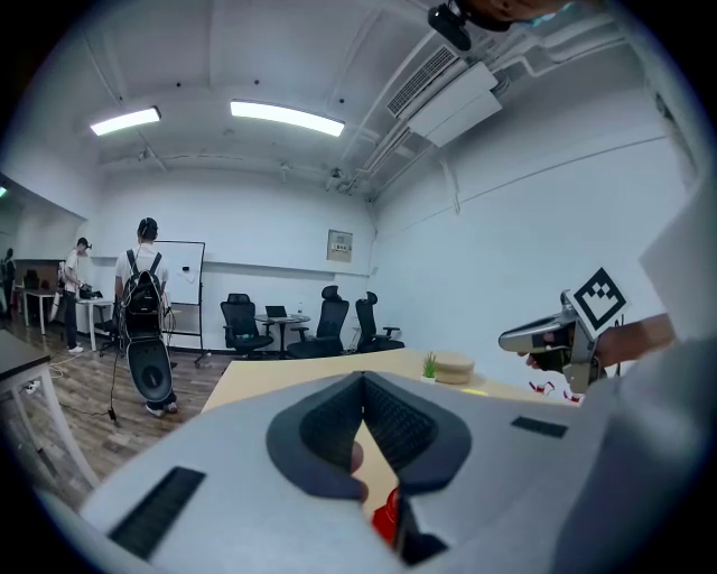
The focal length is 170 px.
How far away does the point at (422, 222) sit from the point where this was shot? Approx. 80.4 inches
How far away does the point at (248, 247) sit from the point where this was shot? Approx. 89.9 inches
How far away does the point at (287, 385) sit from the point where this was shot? Approx. 20.6 inches
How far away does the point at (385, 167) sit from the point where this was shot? Approx. 95.5 inches
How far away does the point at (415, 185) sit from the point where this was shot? Approx. 85.2 inches
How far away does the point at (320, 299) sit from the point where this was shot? Approx. 111.2 inches
